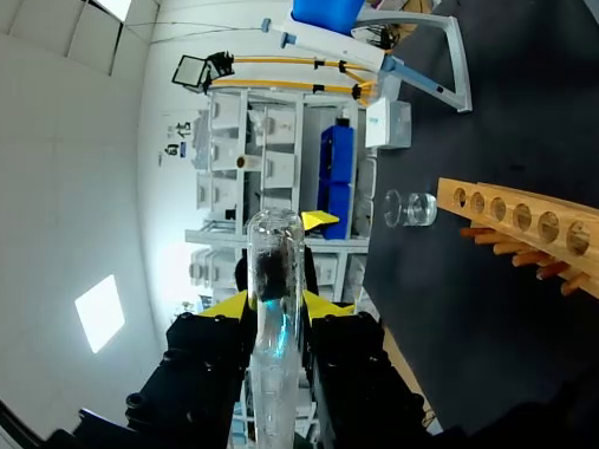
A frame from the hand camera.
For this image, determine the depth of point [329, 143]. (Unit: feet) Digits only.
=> 6.7
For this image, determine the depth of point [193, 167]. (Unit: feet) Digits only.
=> 7.4
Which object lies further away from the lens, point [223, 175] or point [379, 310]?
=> point [223, 175]
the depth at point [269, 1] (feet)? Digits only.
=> 6.0
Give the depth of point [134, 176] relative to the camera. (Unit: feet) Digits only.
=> 7.2
